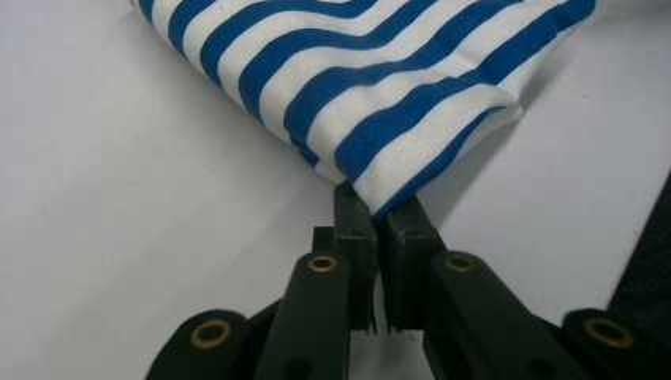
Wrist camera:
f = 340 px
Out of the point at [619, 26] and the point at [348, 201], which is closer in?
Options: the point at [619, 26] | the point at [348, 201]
the point at [348, 201]

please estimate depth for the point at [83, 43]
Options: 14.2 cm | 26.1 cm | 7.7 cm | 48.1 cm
14.2 cm

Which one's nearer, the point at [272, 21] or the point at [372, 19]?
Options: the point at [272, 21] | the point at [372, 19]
the point at [272, 21]

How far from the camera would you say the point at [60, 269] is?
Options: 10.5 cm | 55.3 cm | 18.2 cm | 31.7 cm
10.5 cm

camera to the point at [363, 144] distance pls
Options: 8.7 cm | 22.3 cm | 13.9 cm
8.7 cm

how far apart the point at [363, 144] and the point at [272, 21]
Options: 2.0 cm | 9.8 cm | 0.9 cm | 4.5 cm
4.5 cm

